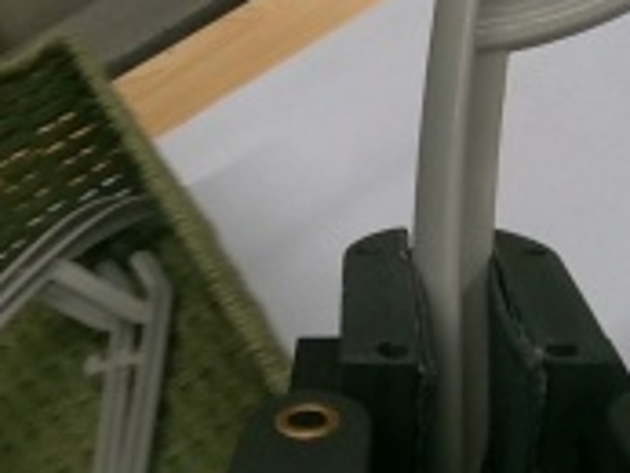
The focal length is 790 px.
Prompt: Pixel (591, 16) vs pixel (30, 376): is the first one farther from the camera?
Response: No.

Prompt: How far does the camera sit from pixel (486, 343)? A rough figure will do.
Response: 0.09 m.

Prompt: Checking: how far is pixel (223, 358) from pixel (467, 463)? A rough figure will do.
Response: 0.28 m.

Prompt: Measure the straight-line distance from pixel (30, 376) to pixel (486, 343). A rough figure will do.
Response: 0.34 m.

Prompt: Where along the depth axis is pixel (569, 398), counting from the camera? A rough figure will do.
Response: 0.08 m.

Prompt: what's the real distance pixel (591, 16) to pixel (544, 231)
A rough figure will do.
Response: 0.29 m.

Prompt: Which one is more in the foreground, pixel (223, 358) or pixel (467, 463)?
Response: Pixel (467, 463).

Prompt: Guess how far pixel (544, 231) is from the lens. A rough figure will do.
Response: 0.37 m.

